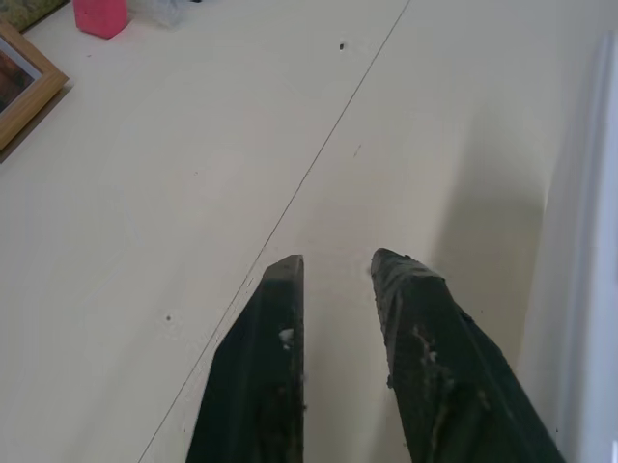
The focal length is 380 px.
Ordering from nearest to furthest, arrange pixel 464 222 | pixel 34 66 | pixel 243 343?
pixel 243 343, pixel 464 222, pixel 34 66

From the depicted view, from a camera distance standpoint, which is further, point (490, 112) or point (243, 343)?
point (490, 112)

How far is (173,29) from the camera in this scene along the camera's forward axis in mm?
398

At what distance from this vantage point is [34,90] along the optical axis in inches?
12.69

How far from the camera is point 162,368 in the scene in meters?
0.198

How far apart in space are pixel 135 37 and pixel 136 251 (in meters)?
0.281

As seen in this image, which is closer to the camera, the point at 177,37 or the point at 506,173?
the point at 506,173

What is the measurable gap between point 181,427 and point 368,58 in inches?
11.99

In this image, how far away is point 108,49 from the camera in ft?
1.287

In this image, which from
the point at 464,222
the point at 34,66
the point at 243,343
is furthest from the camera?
the point at 34,66

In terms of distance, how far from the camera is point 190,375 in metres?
0.195

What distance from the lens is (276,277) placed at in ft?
0.260

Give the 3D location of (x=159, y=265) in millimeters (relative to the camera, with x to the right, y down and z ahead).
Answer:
(-92, 20, 234)

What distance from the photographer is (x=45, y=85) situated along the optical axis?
32.9 centimetres

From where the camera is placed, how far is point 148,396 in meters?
0.192

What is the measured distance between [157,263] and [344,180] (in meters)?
0.130

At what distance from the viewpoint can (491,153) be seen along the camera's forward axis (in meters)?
0.246

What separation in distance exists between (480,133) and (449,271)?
11.3cm

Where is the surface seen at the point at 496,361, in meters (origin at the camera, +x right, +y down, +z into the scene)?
(0.031, 0.021, 0.062)

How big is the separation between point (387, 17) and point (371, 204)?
0.744 ft

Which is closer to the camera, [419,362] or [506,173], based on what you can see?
[419,362]

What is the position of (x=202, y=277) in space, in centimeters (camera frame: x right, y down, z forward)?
(-6.3, 2.6, 22.6)

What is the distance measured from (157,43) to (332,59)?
0.621ft
